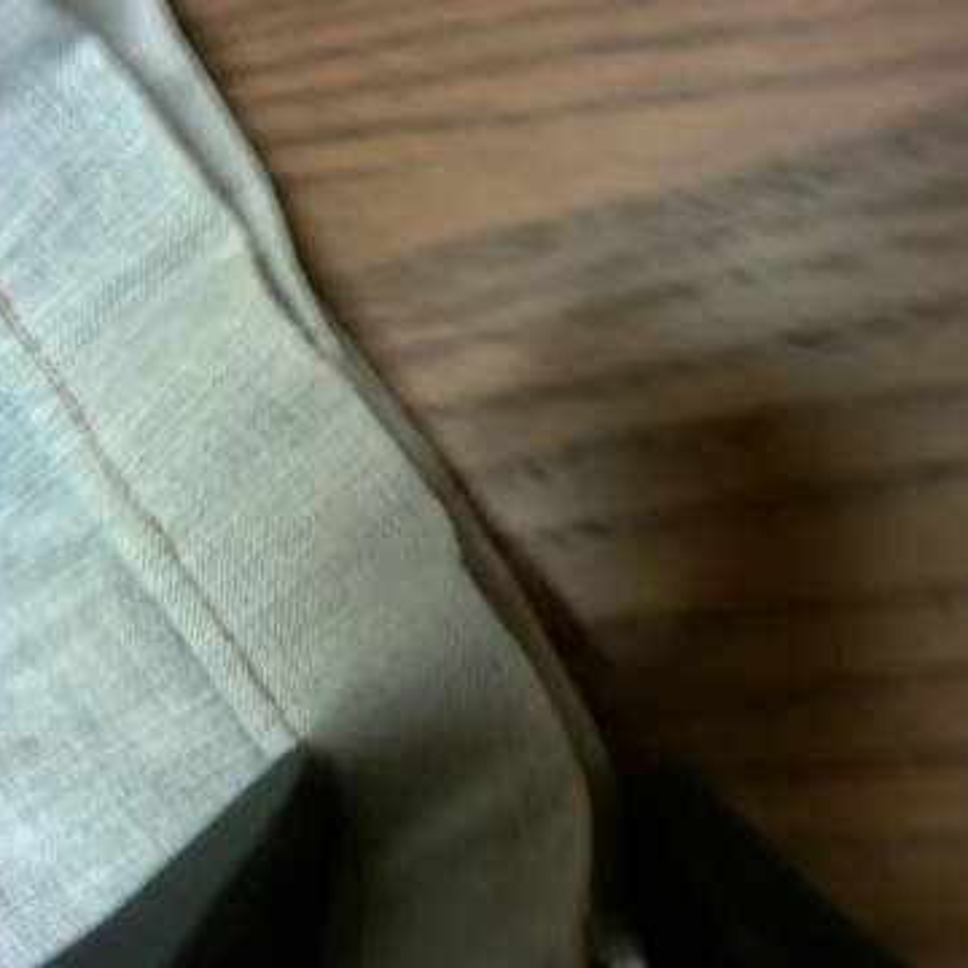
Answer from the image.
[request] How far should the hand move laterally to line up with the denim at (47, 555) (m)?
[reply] left: 0.053 m
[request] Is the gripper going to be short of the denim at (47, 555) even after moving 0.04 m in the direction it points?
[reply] no
